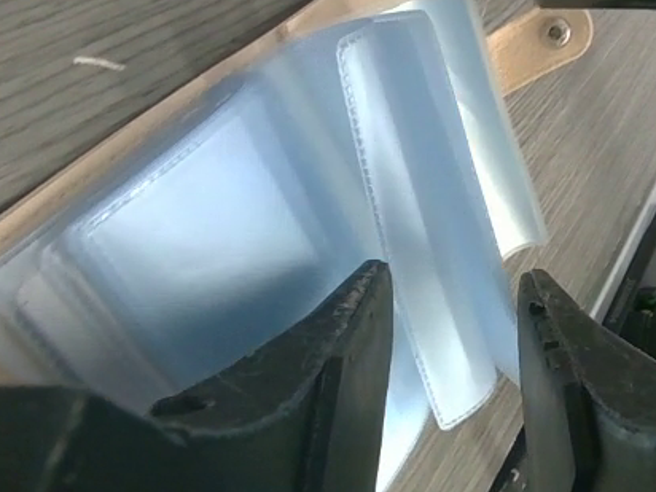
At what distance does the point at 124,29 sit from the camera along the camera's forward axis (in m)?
0.143

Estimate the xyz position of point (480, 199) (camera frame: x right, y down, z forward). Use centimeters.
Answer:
(3.5, -1.0, 15.4)

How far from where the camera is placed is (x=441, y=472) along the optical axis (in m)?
0.217

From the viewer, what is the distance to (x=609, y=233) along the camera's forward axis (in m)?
0.318

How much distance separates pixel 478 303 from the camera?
0.159 meters

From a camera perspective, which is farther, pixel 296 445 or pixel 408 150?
pixel 408 150

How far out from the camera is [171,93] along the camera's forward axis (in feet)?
0.493

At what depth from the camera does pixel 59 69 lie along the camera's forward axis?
0.134 m

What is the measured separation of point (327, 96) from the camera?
136 millimetres

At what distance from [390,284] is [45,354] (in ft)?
0.207

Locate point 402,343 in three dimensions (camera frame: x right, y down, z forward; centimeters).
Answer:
(1.8, 2.3, 16.6)

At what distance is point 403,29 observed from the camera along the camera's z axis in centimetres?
13.6

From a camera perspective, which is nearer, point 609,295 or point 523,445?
point 523,445

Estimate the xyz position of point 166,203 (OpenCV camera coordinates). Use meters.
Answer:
(-0.028, -0.008, 0.132)

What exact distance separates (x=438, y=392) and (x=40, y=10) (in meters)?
0.116

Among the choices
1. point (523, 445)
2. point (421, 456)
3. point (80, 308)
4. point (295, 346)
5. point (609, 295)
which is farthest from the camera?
point (609, 295)

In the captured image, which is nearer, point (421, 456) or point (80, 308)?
point (80, 308)

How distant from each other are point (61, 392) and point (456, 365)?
0.447 ft

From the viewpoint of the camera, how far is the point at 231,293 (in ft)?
0.463

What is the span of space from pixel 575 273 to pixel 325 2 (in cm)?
17.4

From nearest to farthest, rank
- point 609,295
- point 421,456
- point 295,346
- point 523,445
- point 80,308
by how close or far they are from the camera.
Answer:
point 295,346
point 80,308
point 421,456
point 523,445
point 609,295

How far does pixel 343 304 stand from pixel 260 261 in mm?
31
